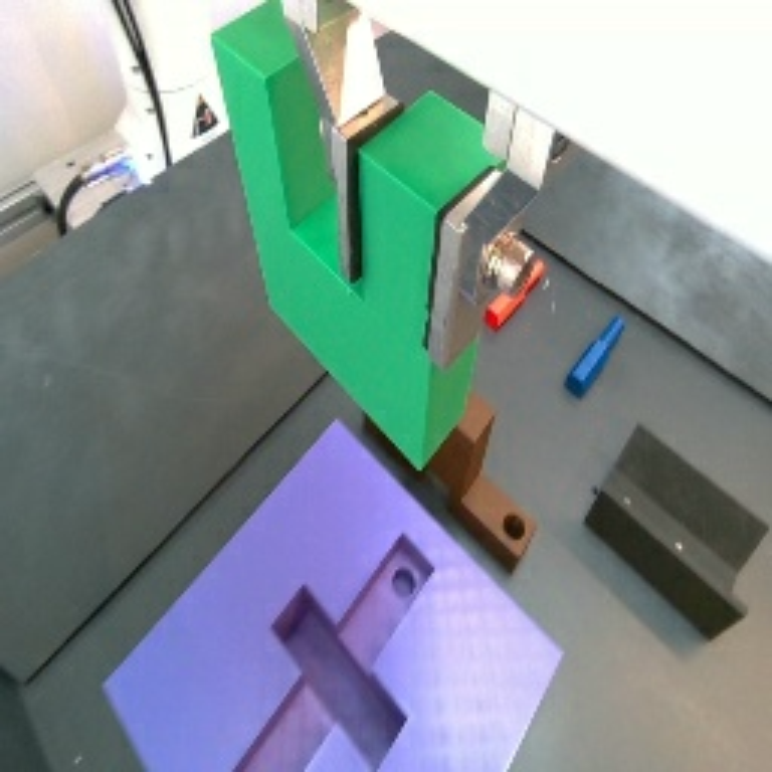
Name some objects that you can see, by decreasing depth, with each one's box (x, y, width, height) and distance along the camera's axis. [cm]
- blue plastic peg: [564, 317, 60, 81], 49.6 cm
- black angle bracket: [585, 425, 184, 214], 42.4 cm
- brown plastic part: [365, 395, 172, 175], 41.0 cm
- purple block: [106, 425, 455, 347], 35.7 cm

